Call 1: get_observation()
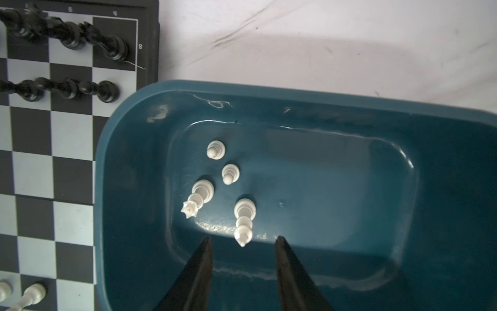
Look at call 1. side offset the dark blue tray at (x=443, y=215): Right 15.2 centimeters.
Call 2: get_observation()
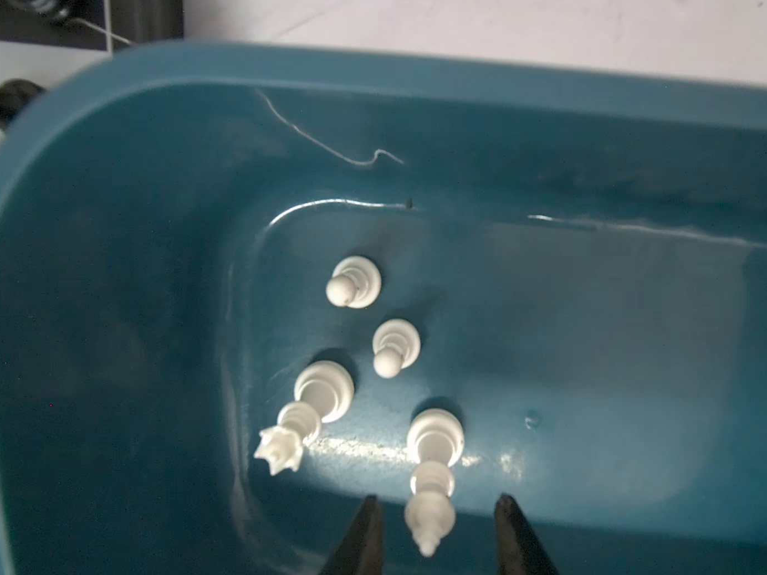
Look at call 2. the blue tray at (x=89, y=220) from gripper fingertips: 9.7 centimeters.
